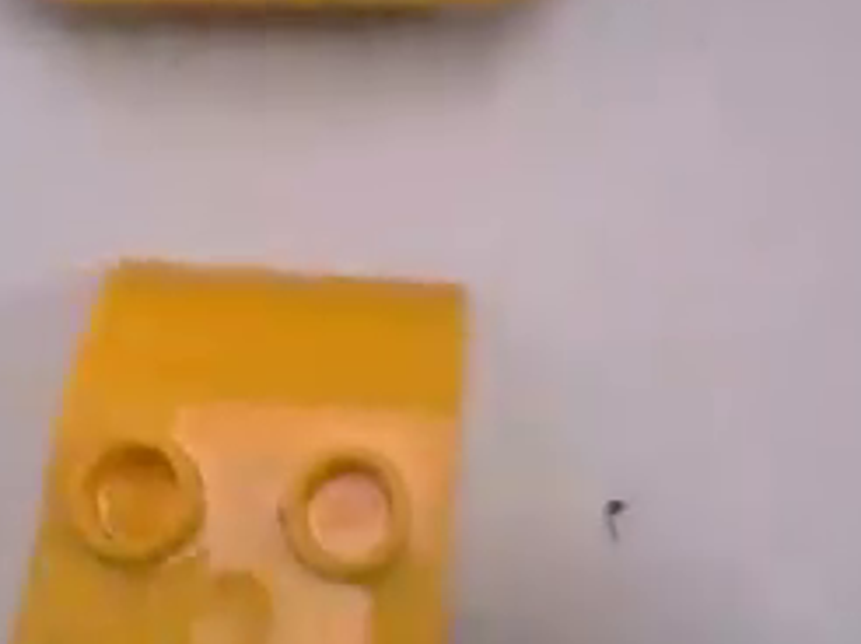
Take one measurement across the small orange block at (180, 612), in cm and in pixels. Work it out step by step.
Physical span: about 3.1 cm
Endpoints: (23, 601), (445, 633)
Span in the image = sqrt((445 - 23)^2 + (633 - 601)^2) = 423 px
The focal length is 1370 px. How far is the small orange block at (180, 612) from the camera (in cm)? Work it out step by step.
Depth = focal length * physical span / span in the image = 1370 * 3.1 / 423 = 10.0 cm
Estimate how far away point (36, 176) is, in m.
0.136
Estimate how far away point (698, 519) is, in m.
0.125
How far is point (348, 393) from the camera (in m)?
0.107
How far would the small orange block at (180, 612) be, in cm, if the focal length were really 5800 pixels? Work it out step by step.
Depth = focal length * physical span / span in the image = 5800 * 3.1 / 423 = 42.5 cm
